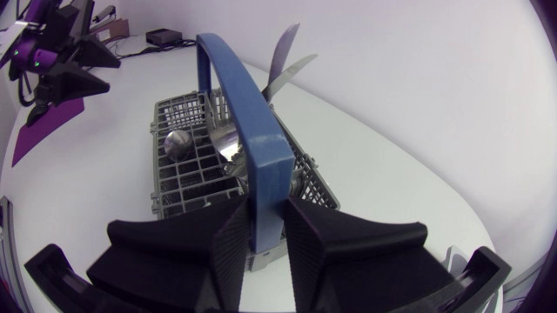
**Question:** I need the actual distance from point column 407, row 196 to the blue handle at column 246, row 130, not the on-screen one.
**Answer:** around 16.1 inches

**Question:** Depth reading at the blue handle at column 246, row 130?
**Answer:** around 3.1 inches

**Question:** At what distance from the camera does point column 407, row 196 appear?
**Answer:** around 13.2 inches

